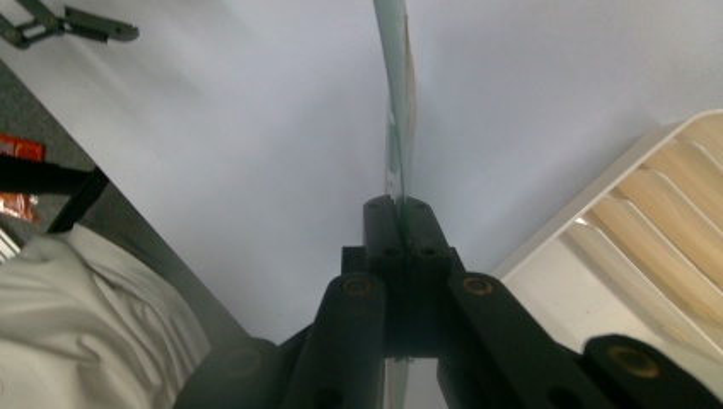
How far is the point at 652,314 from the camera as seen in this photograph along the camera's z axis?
28.7cm

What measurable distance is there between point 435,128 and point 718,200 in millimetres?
196

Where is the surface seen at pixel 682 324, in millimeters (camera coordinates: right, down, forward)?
(239, 90, 273)

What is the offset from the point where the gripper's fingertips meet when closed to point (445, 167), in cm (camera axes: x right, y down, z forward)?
(6.0, -3.6, 18.8)

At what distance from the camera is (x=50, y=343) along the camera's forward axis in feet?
1.222

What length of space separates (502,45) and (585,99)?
0.250 feet

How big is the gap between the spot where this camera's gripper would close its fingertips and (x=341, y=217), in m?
0.207

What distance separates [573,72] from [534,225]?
12.1 centimetres

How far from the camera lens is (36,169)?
0.532 metres

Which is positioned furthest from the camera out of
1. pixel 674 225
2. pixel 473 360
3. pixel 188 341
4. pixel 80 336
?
pixel 188 341

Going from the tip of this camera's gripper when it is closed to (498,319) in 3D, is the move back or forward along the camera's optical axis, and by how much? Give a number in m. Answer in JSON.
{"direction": "back", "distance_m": 0.051}

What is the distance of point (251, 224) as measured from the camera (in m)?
0.330

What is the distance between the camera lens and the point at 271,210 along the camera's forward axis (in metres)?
0.326

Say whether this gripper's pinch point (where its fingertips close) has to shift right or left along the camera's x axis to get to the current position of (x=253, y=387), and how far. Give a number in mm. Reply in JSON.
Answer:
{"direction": "left", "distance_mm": 24}

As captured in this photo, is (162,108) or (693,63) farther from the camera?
(162,108)

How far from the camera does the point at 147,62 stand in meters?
0.328

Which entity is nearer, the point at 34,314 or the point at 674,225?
the point at 674,225

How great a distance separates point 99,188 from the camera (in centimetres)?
59.2

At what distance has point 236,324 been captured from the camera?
467mm

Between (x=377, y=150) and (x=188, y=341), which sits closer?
(x=377, y=150)

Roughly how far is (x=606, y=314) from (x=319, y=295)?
9.27 inches

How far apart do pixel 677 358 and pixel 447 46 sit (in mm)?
291

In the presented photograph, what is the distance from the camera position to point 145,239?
465mm

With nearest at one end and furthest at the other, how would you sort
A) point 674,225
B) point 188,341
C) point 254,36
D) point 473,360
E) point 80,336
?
point 473,360, point 674,225, point 254,36, point 80,336, point 188,341

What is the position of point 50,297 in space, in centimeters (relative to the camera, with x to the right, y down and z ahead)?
(-34.4, 10.4, 40.8)

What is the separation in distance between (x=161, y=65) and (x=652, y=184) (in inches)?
15.64

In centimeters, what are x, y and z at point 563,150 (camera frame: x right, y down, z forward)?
(15.8, -4.1, 28.7)
